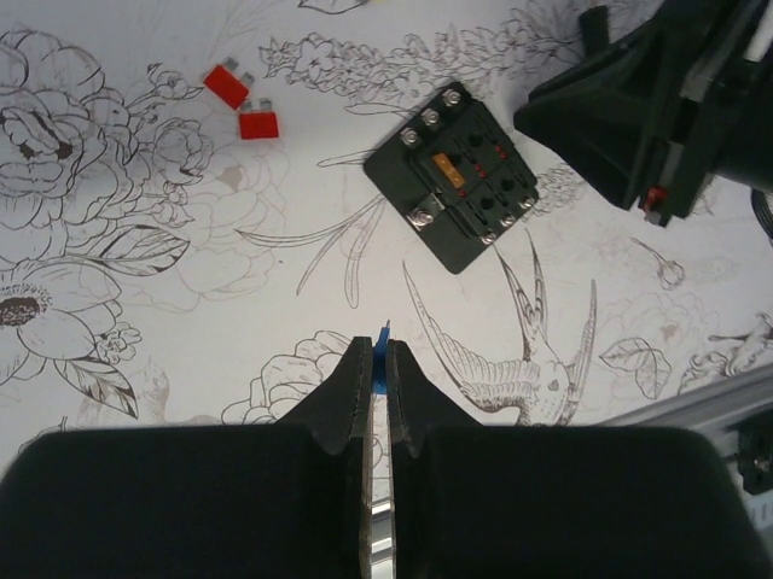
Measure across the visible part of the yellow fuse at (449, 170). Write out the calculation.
Actual size ≈ 2.0 cm
Endpoints: (437, 154), (462, 186)
Apparent size = √((462 - 437)² + (186 - 154)²) = 41 px
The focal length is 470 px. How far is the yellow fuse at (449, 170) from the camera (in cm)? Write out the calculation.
Distance = focal length · actual size / apparent size = 470 · 2.0 / 41 = 22.9 cm
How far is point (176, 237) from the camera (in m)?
0.25
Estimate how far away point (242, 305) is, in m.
0.26
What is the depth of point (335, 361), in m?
0.28
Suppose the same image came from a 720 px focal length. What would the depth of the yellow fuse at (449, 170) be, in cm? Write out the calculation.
Distance = focal length · actual size / apparent size = 720 · 2.0 / 41 = 35.1 cm
